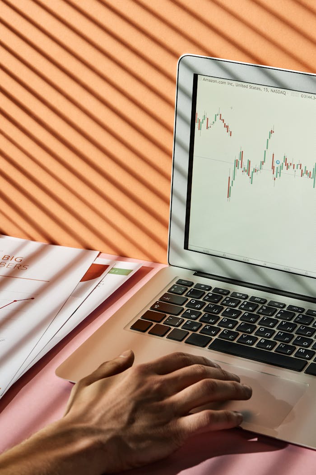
* **the laptop trackpad distance from viewpoint:** 829 millimeters
